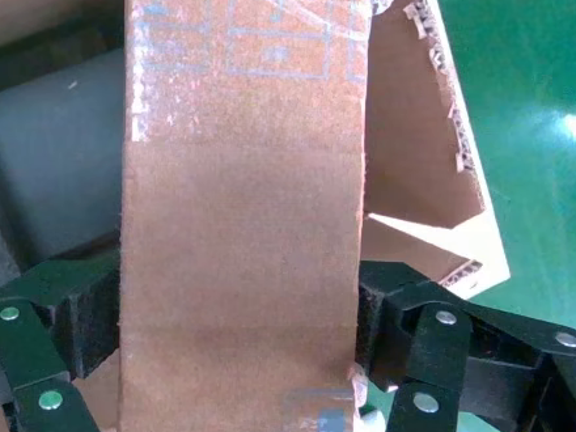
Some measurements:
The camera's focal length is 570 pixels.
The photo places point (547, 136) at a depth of 0.660 m.
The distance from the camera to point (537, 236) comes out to 0.679 m.
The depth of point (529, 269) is 0.685 m.
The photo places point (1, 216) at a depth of 0.440 m.
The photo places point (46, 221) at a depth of 0.529 m.
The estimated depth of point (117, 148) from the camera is 0.539 m.
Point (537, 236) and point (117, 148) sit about 0.465 m from each other.
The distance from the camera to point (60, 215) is 0.534 m.
